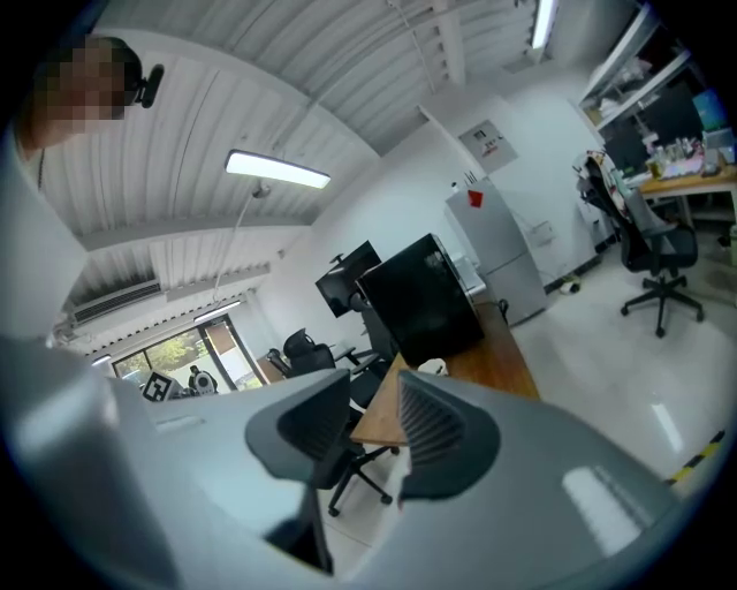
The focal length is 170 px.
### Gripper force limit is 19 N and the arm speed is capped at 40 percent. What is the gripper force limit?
19 N

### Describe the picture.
A tilted fisheye view from a gripper shows an office or lab with desks, black screens, office chairs, a fridge and a corrugated white ceiling, with a person's blurred face at the upper left.

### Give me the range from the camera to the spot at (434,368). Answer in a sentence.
Looking through the camera, the spot at (434,368) is about 1.8 ft away.

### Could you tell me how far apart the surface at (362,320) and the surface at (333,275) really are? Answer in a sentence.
The estimated distance from the surface at (333,275) to the surface at (362,320) is 3.1 ft.

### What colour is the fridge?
The fridge is grey.

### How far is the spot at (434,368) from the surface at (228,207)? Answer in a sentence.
The direct distance between the spot at (434,368) and the surface at (228,207) works out to 8.9 ft.

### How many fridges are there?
There is one fridge.

